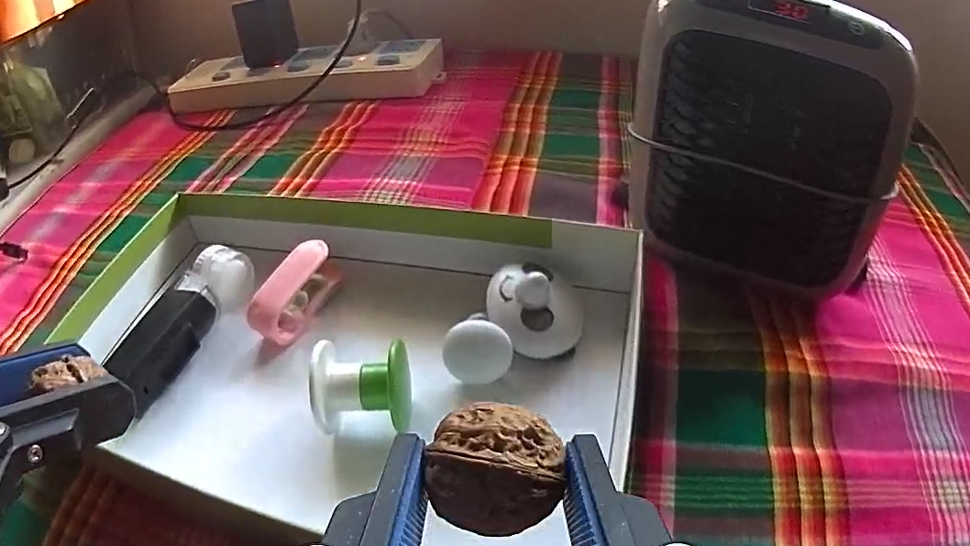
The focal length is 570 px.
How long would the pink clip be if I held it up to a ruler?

1.8 inches.

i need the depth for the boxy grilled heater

7.1 inches.

